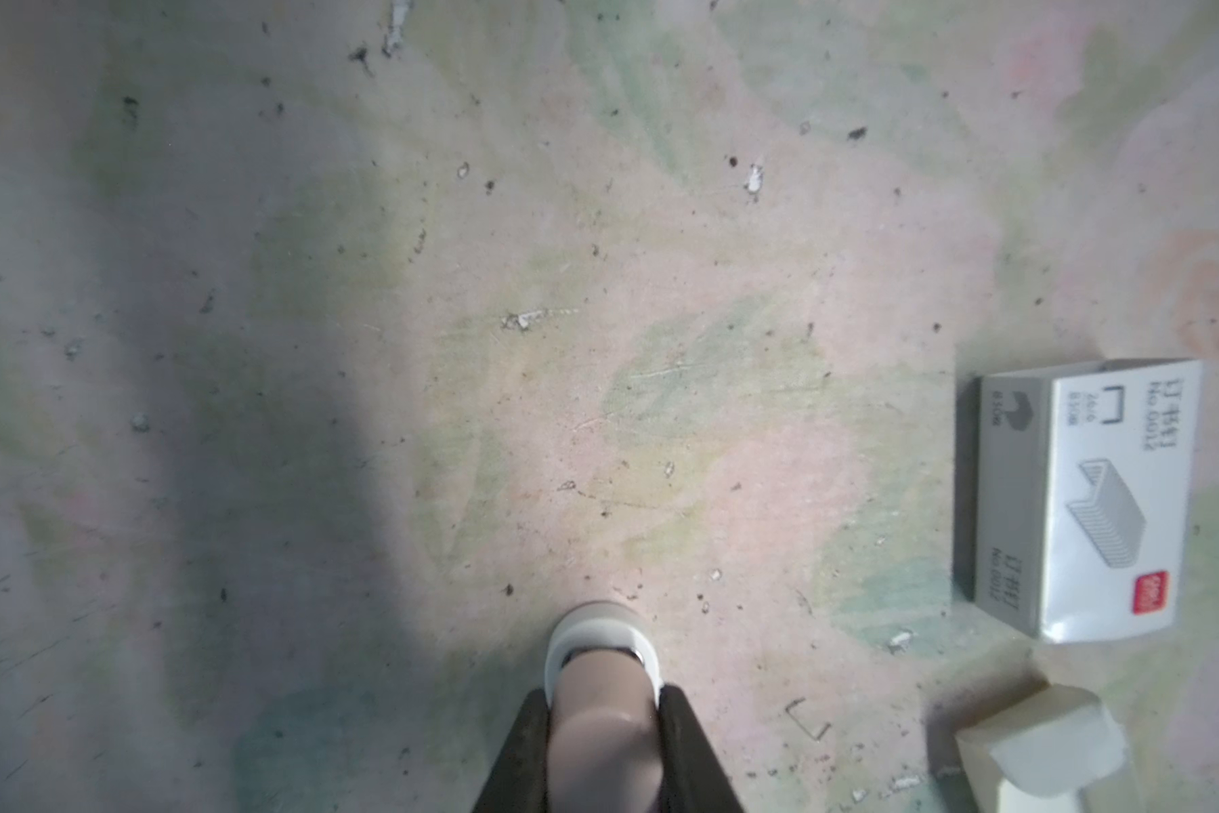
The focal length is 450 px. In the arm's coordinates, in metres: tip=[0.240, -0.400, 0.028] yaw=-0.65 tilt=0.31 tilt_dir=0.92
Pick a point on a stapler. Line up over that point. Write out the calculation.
Stapler: pixel (601, 676)
Spot straight below the gripper: (598, 706)
Gap right in the picture ~ 0.001 m
Gap up in the picture ~ 0.011 m
Picture right, in the arm's axes = (cos(yaw), sin(yaw)) = (cos(-0.65), sin(-0.65)) = (0.796, -0.605)
Picture up, in the arm's axes = (-sin(yaw), cos(yaw)) = (0.605, 0.796)
Move = gap right * picture right + gap up * picture up = 0.001 * (0.796, -0.605) + 0.011 * (0.605, 0.796) = (0.007, 0.008) m
Goal = tip + move = (0.240, -0.400) + (0.007, 0.008) = (0.247, -0.392) m
Distance to move = sqrt(0.007**2 + 0.008**2) = 0.011 m
Lined up to begin with (within 0.02 m)? 0.011 < 0.02, so yes
